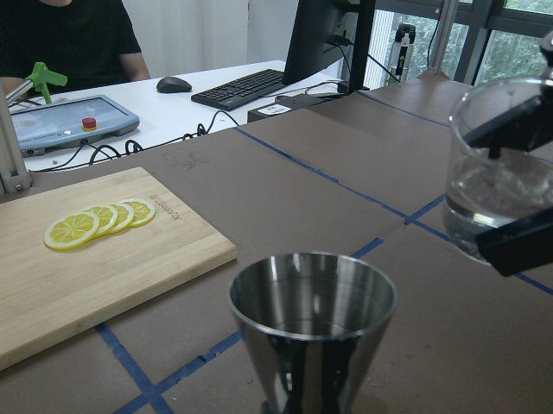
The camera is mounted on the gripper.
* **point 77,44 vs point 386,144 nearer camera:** point 386,144
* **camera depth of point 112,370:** 332 mm
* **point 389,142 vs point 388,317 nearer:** point 388,317
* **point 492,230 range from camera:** 142 mm
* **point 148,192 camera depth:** 536 mm
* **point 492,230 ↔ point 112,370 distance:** 312 mm
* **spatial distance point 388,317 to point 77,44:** 1497 mm
